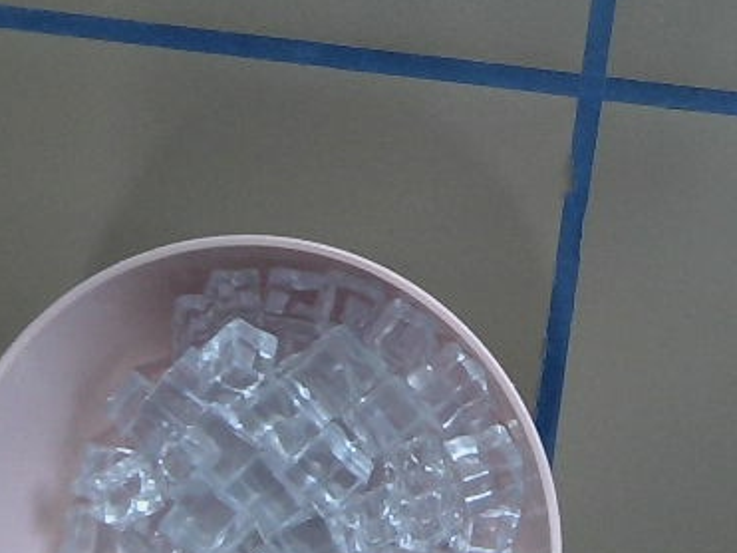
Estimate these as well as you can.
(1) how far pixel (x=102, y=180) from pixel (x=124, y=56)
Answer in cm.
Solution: 5.4 cm
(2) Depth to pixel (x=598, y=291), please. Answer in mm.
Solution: 379 mm
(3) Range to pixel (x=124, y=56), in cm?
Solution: 40.1 cm
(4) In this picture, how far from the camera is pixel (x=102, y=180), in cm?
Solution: 40.7 cm
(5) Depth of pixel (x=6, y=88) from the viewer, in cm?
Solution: 41.0 cm
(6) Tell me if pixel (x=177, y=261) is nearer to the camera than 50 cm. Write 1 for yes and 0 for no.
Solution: 1
